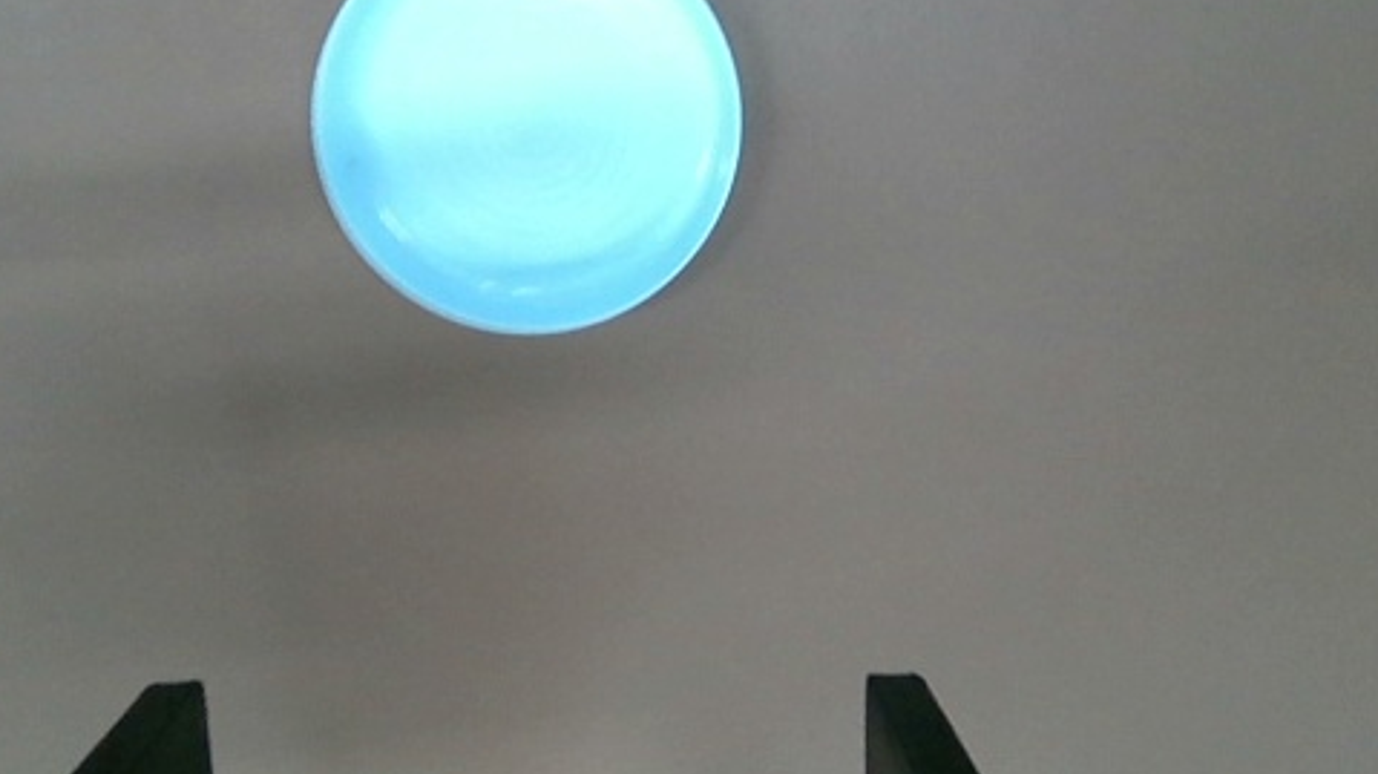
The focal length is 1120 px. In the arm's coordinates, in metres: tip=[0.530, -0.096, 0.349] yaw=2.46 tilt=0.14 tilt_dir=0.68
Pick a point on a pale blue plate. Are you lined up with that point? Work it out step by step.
Pale blue plate: at (525, 102)
Going straight down, the gripper lands at: (602, 224)
Offset right in the image ~ -0.034 m
Offset up in the image ~ 0.056 m
Image right, in the arm's axes = (cos(yaw), sin(yaw)) = (cos(2.46), sin(2.46)) = (-0.777, 0.630)
Image up, in the arm's axes = (-sin(yaw), cos(yaw)) = (-0.630, -0.777)
Move = offset right * image right + offset up * image up = -0.034 * (-0.777, 0.630) + 0.056 * (-0.630, -0.777) = (-0.009, -0.065) m
Goal = tip + move = (0.530, -0.096) + (-0.009, -0.065) = (0.521, -0.161) m
Length of the move = sqrt((-0.009)**2 + (-0.065)**2) = 0.066 m
Lined up (within 0.02 m)? 0.066 >= 0.02, so no
